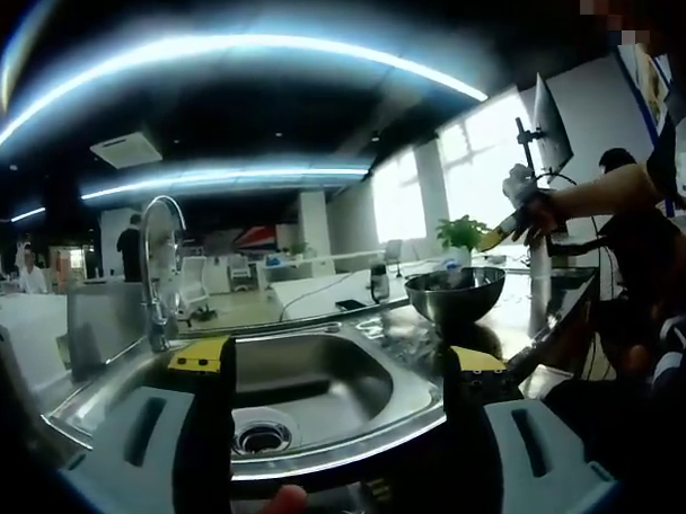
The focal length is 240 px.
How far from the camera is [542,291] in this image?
45.7 centimetres

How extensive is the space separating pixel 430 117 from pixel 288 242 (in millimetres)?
3957

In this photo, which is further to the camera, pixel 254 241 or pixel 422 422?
pixel 254 241

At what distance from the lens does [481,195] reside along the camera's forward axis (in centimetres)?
277.3

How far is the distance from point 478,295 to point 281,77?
9.165 feet

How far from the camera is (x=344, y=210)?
5.790m

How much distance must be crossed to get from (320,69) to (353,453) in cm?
288.9

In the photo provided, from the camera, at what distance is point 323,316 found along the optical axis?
541 millimetres

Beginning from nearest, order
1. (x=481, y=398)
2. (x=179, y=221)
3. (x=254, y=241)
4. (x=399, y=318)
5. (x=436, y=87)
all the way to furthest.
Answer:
(x=481, y=398), (x=179, y=221), (x=399, y=318), (x=436, y=87), (x=254, y=241)

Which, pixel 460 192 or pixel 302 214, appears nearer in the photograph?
pixel 460 192

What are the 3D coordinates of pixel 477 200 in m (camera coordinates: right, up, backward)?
(1.846, 0.769, -2.833)

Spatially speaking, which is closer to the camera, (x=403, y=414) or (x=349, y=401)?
(x=403, y=414)

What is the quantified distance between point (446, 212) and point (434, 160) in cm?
86.1

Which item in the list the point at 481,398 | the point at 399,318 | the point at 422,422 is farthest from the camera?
the point at 399,318

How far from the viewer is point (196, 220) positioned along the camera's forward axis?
4.674 m

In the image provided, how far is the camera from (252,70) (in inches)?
71.20

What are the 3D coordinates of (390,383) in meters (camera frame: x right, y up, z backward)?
(0.064, -0.171, -0.284)

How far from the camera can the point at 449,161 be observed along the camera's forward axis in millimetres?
3152

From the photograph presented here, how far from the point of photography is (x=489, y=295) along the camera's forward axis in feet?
1.082

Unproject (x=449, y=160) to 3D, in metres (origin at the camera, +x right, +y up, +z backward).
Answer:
(1.614, 1.450, -3.150)

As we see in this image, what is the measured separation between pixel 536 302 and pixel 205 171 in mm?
4538

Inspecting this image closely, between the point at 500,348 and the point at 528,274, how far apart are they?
1.828 feet

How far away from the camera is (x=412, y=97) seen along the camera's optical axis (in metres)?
2.594
